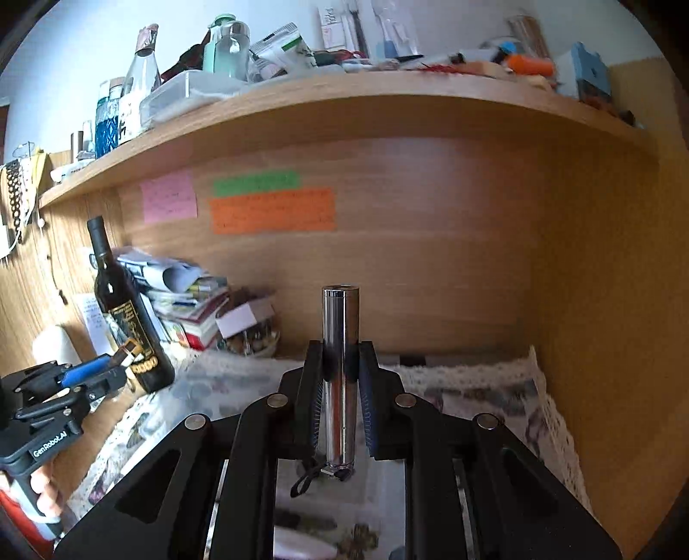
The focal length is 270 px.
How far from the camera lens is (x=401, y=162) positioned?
31.3cm

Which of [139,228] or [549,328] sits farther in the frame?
[139,228]

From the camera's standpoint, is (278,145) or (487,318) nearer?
(278,145)

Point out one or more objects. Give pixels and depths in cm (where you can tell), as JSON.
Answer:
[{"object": "lace-edged cloth", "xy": [497, 384]}, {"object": "wine bottle", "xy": [125, 319], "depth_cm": 28.6}, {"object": "lighter", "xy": [127, 349], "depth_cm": 16.4}, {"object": "silver flashlight", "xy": [340, 366], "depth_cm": 10.8}]

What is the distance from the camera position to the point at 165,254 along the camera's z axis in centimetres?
44.6

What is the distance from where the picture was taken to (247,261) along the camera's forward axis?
1.377 feet

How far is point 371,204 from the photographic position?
1.137 ft

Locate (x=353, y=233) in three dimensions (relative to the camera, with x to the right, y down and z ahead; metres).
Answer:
(0.022, -0.074, 0.370)

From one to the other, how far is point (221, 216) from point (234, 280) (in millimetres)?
114

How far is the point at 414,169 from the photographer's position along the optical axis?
31.4 cm

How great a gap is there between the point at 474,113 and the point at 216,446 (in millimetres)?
228

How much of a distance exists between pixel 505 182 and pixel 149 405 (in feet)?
2.018

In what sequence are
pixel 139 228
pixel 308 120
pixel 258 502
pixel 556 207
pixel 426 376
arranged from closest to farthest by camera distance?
pixel 258 502 < pixel 308 120 < pixel 556 207 < pixel 426 376 < pixel 139 228

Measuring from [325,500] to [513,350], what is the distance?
0.382m

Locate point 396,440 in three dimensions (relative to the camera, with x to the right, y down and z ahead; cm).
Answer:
(1.7, 4.5, 6.6)

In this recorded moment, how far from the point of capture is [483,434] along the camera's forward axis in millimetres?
59

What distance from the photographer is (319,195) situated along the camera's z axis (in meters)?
0.354

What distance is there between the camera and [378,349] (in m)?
0.442
